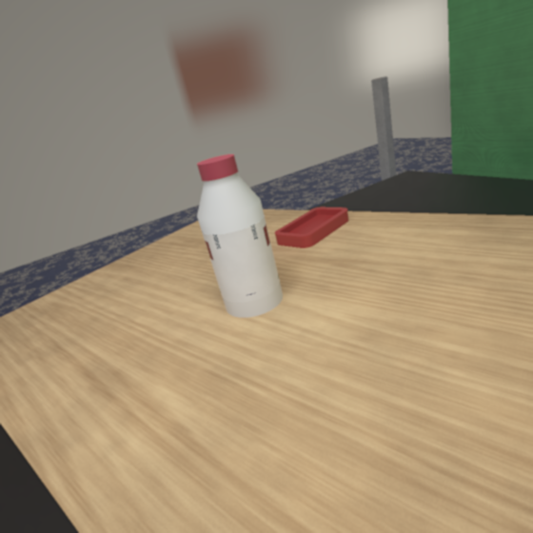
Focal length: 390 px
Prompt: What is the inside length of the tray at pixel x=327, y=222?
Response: 0.080 m.

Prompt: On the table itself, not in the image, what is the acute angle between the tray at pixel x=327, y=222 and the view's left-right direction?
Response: 48°.

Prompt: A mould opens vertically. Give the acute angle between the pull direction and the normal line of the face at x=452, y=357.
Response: 0°.

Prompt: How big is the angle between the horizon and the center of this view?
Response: 24°.

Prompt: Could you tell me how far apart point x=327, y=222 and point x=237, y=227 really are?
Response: 0.187 m.

